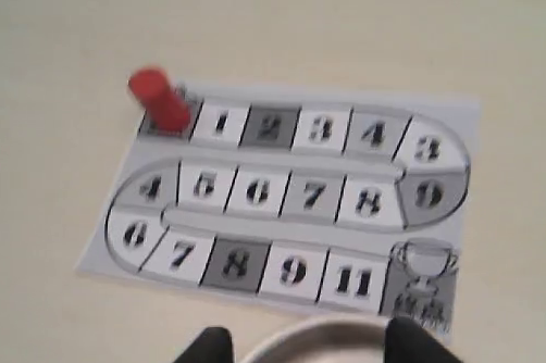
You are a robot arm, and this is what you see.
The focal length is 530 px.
How much distance separates the camera from the board? -> 43.2 centimeters.
What does the board measure lengthwise? -> 29.5 centimeters.
